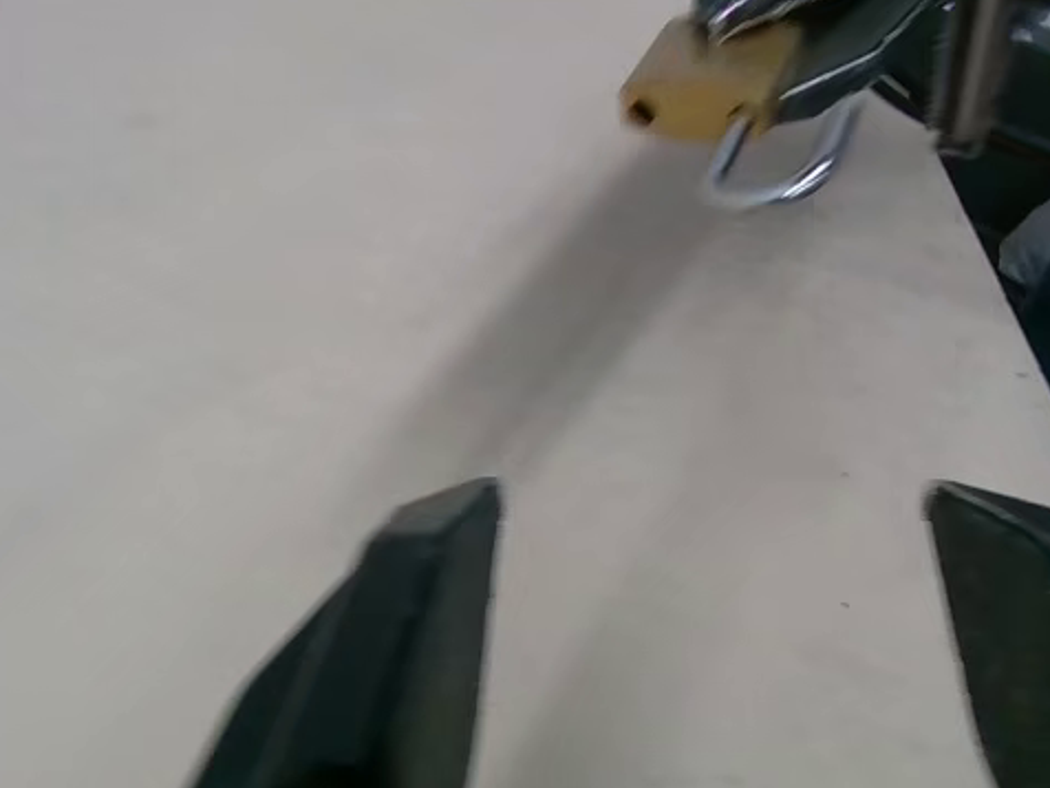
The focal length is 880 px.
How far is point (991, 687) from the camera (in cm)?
8.6
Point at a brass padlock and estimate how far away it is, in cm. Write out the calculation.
Pixel: (693, 87)
Opposite edges: (630, 77), (782, 84)
Apparent span = √((782 − 630)² + (84 − 77)²) = 152 px
True span ≈ 2.3 cm
Distance from the camera = focal length × true span / apparent span = 880 × 2.3 / 152 = 13.3 cm
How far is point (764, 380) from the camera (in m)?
0.268
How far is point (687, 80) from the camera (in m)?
0.130
